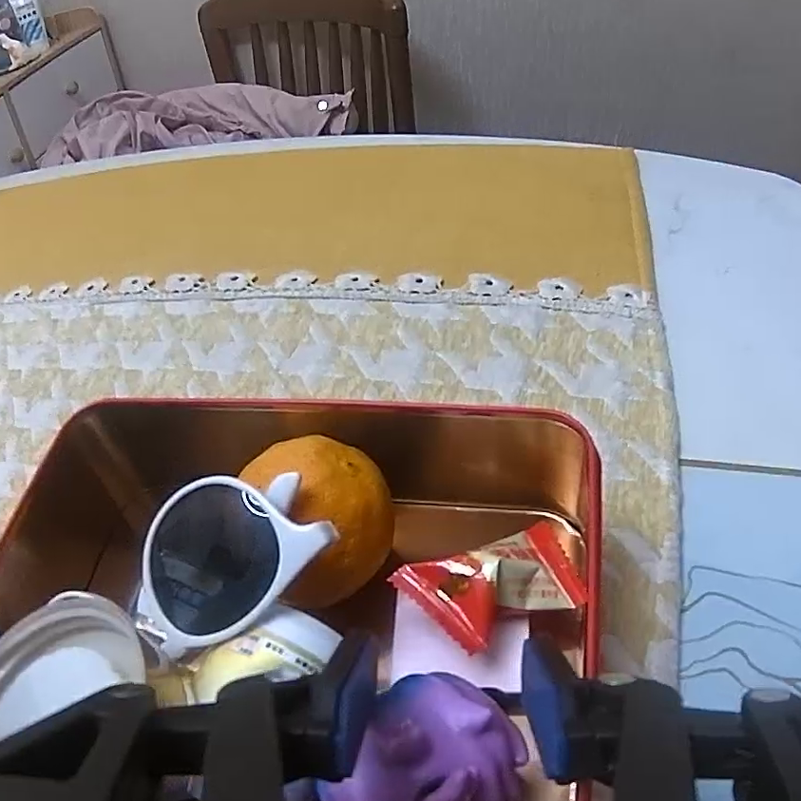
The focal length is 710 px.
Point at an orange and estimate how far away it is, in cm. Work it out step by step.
Pixel: (342, 488)
Endpoints: (298, 438), (354, 593)
Size in pixels = sqrt((354 - 298)**2 + (593 - 438)**2) = 165 px
Physical size ~ 5.0 cm
Distance from the camera = focal length * physical size / size in pixels = 710 * 5.0 / 165 = 21.5 cm
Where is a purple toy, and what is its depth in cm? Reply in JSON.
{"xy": [437, 763], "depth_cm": 15.5}
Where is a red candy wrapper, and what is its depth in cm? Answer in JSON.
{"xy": [526, 570], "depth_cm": 21.2}
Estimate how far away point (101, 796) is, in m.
0.061
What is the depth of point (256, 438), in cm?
23.7
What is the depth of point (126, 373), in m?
0.338
